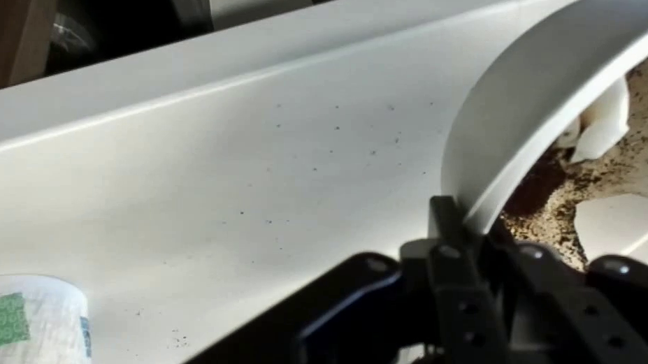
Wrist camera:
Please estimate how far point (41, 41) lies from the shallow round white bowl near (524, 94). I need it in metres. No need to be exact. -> 0.26
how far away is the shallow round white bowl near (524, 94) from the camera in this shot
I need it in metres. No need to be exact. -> 0.13
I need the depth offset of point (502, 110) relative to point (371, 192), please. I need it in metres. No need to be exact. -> -0.15
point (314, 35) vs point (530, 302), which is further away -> point (314, 35)
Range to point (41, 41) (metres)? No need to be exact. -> 0.29
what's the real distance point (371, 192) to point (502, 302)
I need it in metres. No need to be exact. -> 0.16
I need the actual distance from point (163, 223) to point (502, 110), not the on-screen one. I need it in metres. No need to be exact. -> 0.18
